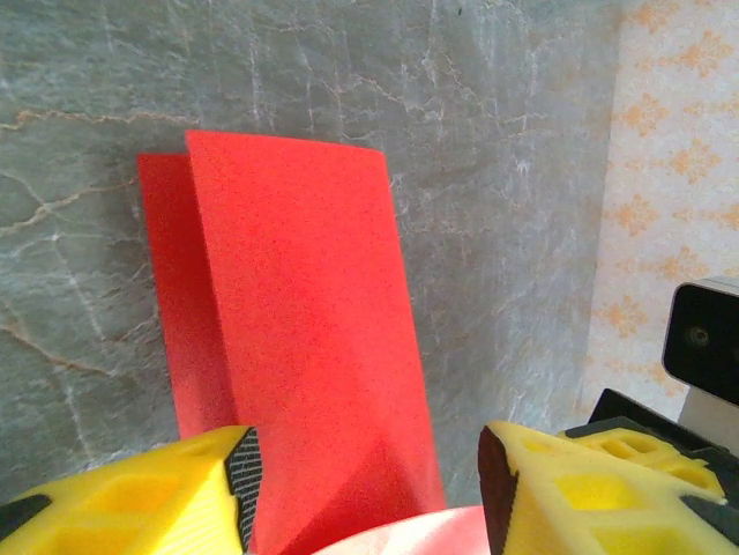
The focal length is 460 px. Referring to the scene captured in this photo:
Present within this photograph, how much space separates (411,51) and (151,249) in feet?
0.438

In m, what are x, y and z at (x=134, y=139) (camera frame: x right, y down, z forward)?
(-0.048, -0.029, 0.095)

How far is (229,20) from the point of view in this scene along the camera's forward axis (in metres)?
0.111

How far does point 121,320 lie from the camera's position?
0.097 meters

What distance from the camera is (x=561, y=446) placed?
0.077 m

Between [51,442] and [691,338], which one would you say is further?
[691,338]

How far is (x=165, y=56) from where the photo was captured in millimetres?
99

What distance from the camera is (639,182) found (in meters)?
0.620

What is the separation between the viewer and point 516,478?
2.73 inches

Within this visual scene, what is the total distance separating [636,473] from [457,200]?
0.174 meters

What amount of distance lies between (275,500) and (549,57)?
349mm

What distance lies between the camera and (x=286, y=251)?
124 mm

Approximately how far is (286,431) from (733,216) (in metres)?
0.661

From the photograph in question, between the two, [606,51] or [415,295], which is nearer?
[415,295]

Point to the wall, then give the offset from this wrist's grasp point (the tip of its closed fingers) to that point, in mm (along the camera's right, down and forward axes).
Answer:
(670,139), offset (410, -222, 510)

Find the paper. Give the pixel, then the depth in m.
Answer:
(300, 324), 0.129 m

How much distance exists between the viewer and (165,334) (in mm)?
105

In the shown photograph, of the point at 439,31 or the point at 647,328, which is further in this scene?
the point at 647,328

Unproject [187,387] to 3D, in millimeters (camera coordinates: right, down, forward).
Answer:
(-43, 26, 110)
